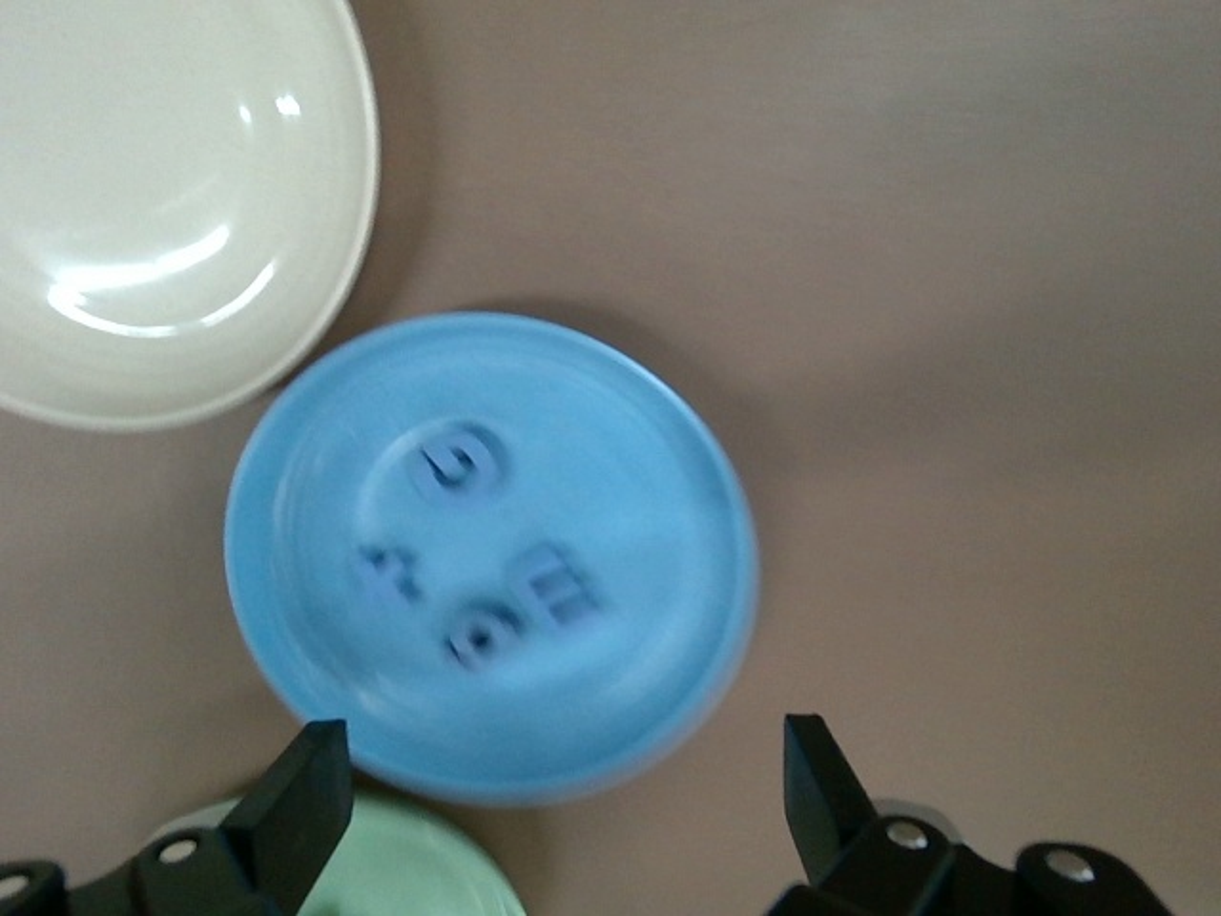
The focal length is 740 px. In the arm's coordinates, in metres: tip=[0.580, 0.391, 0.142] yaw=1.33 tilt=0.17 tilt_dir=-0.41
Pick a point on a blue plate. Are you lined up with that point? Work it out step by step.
Blue plate: pixel (649, 479)
Going straight down, the gripper lands at: (593, 513)
Gap right in the picture ≈ 0.022 m
Gap up in the picture ≈ 0.015 m
Picture right, in the arm's axes = (cos(yaw), sin(yaw)) = (cos(1.33), sin(1.33)) = (0.238, 0.971)
Picture up, in the arm's axes = (-sin(yaw), cos(yaw)) = (-0.971, 0.238)
Move = gap right × picture right + gap up × picture up = 0.022 × (0.238, 0.971) + 0.015 × (-0.971, 0.238) = (-0.009, 0.025) m
Goal = tip + move = (0.580, 0.391) + (-0.009, 0.025) = (0.571, 0.416) m
Distance to move = √((-0.009)² + 0.025²) = 0.027 m
Lined up (within 0.02 m)? 0.027 ≥ 0.02, so no
